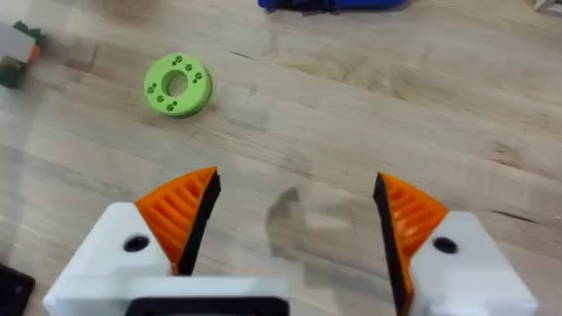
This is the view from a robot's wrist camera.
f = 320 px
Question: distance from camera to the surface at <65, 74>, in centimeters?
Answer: approximately 48.0 cm

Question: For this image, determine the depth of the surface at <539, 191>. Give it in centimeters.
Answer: approximately 39.1 cm

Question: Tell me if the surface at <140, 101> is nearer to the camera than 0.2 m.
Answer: nope

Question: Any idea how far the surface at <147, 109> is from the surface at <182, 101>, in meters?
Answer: approximately 0.062 m

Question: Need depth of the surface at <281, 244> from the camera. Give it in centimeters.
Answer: approximately 41.1 cm

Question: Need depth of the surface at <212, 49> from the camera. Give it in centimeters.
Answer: approximately 46.4 cm

